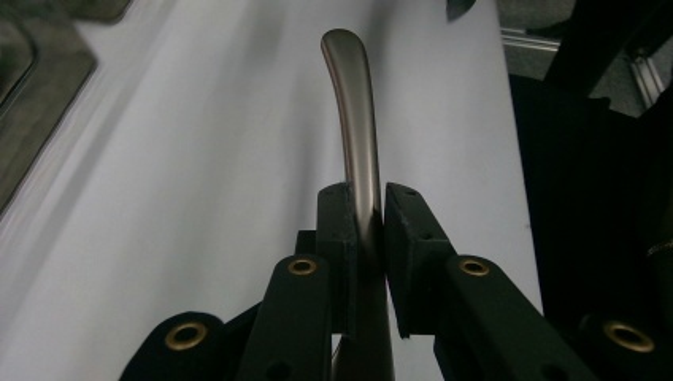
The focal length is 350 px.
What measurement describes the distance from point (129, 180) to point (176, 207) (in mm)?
32

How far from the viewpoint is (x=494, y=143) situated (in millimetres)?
203

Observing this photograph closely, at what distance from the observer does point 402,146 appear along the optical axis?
0.199 m

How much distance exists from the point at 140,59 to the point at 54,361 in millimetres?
176

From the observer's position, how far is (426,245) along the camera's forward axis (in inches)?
2.91

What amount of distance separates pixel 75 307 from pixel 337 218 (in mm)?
144

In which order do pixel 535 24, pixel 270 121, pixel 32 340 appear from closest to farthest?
1. pixel 32 340
2. pixel 270 121
3. pixel 535 24

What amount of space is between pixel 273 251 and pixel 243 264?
0.015 metres

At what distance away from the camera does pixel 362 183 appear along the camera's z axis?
99mm

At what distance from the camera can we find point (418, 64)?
0.230 m

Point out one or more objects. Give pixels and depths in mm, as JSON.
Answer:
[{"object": "handle", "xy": [354, 119], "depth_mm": 110}]

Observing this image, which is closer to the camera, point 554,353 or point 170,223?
point 554,353

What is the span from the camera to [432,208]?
0.182m

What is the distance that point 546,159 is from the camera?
0.907 feet

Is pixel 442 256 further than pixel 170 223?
No

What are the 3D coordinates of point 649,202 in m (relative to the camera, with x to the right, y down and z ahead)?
(0.209, 0.008, 0.229)

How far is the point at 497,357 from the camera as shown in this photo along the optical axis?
0.159 ft

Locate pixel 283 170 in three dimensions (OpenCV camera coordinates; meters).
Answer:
(-0.029, -0.011, 0.189)
